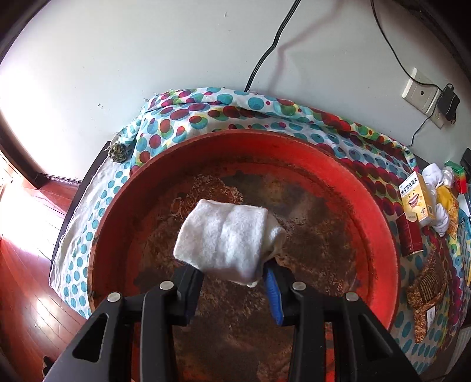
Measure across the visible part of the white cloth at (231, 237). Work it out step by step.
True size ≈ 4.5 cm
Edges: (217, 276), (243, 204)
Apparent size = sqrt((243 - 217)^2 + (276 - 204)^2) = 77 px
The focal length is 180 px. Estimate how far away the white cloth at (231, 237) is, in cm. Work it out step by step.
Distance = focal length * true size / apparent size = 180 * 4.5 / 77 = 10.5 cm
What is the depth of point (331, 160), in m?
0.195
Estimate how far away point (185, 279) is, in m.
0.081
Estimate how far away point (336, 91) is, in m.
0.256
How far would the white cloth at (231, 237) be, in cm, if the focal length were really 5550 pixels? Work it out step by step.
Distance = focal length * true size / apparent size = 5550 * 4.5 / 77 = 324.4 cm
